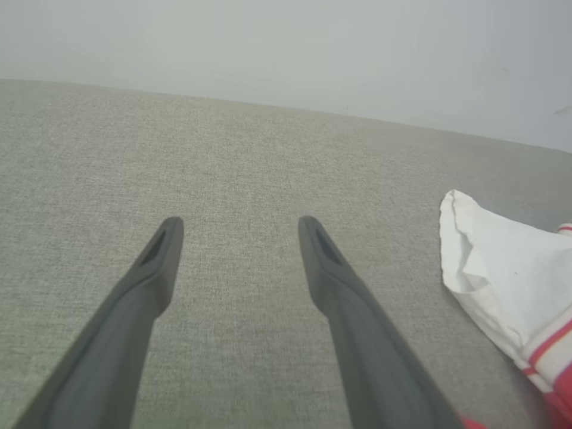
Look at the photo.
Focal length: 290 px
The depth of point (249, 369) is one hundred forty-one millimetres.
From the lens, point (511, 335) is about one hundred eighty millimetres away.
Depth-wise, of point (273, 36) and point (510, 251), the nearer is point (510, 251).
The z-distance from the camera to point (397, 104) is five hundred ninety-four millimetres.
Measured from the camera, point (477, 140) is four hundred thirty-two millimetres away.
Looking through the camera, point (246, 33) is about four hundred fifty-five millimetres away.
